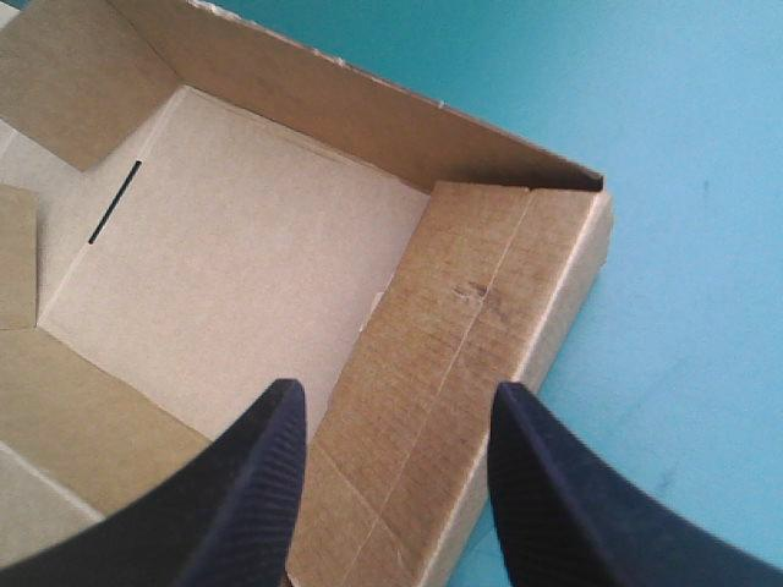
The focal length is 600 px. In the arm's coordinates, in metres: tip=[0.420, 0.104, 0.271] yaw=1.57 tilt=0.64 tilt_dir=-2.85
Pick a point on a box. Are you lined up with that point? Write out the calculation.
Box: pixel (262, 213)
Spot straight below the gripper: (470, 423)
Offset right in the image ≈ -0.119 m
Offset up in the image ≈ 0.118 m
Image right, in the arm's axes = (cos(yaw), sin(yaw)) = (cos(1.57), sin(1.57)) = (0.001, 1.000)
Image up, in the arm's axes = (-sin(yaw), cos(yaw)) = (-1.000, 0.001)
Move = offset right * image right + offset up * image up = -0.119 * (0.001, 1.000) + 0.118 * (-1.000, 0.001) = (-0.118, -0.119) m
Goal = tip + move = (0.420, 0.104) + (-0.118, -0.119) = (0.302, -0.015) m
Length of the move = sqrt((-0.118)^2 + (-0.119)^2) = 0.168 m
Lined up (within 0.02 m)? 0.168 >= 0.02, so no
